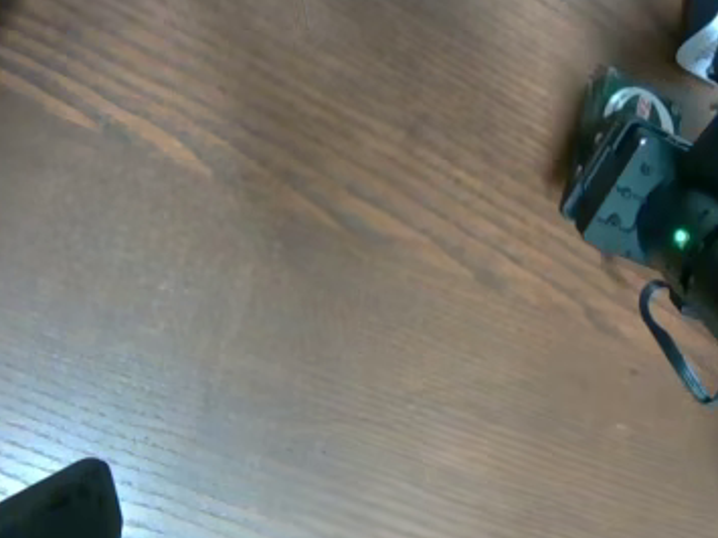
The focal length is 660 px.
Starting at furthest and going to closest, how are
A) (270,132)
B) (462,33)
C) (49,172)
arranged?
1. (462,33)
2. (270,132)
3. (49,172)

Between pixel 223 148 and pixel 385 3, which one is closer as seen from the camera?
pixel 223 148

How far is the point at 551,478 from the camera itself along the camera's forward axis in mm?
398

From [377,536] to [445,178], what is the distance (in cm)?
21.2

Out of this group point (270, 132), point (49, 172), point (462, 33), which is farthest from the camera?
point (462, 33)

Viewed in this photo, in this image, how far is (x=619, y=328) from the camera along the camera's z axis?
0.418 meters

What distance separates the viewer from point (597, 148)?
349 millimetres

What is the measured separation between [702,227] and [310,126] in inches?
8.56

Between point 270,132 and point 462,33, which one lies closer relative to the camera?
point 270,132

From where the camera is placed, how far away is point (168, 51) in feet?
1.207

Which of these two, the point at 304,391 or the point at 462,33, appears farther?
the point at 462,33

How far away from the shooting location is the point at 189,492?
352 mm

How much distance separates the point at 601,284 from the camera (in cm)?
41.8

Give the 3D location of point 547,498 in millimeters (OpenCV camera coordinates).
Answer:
(117, 142, 396)

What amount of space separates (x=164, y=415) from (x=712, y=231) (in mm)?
286

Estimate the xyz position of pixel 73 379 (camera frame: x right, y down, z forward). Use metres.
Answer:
(-0.142, 0.055, 0.344)

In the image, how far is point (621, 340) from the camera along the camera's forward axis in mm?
418

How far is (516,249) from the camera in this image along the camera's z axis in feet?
1.331

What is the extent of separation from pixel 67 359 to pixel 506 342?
0.242 metres

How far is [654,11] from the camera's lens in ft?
1.464

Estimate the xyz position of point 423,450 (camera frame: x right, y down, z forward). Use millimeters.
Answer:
(39, 106, 382)

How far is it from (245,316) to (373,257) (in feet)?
0.259

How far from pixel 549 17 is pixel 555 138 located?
0.271ft
